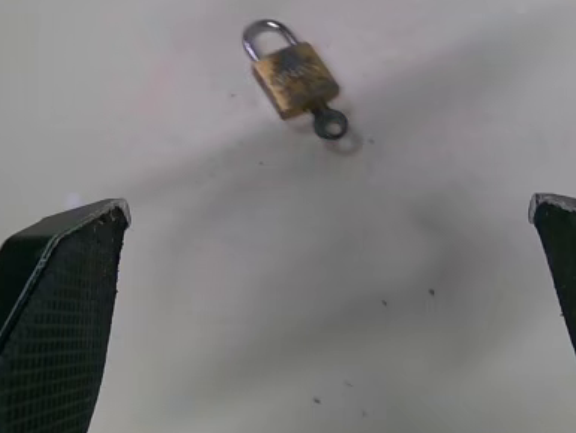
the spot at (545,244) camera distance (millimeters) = 100
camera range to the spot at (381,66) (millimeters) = 213
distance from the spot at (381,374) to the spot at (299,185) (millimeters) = 65
